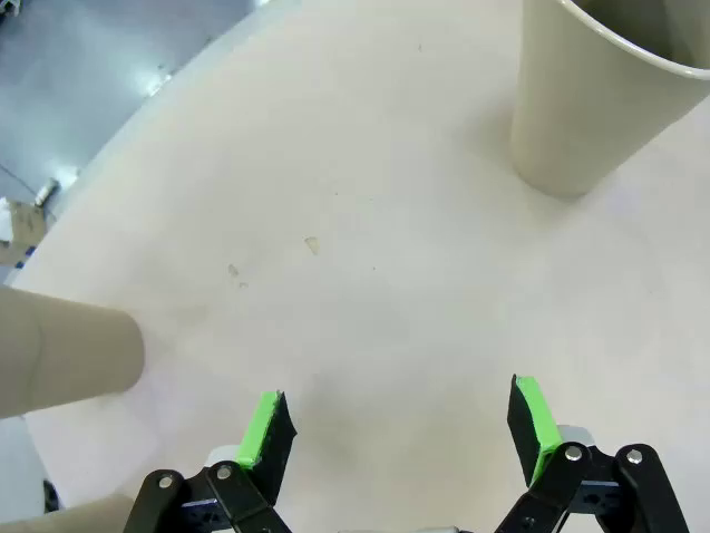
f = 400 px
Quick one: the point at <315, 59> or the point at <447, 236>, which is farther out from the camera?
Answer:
point at <315, 59>
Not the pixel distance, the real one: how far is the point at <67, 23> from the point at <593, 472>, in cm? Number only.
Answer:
320.3
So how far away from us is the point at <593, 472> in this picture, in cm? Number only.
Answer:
8.0
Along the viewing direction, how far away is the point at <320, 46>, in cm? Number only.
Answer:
28.6
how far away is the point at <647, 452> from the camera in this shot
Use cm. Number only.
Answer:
7.5
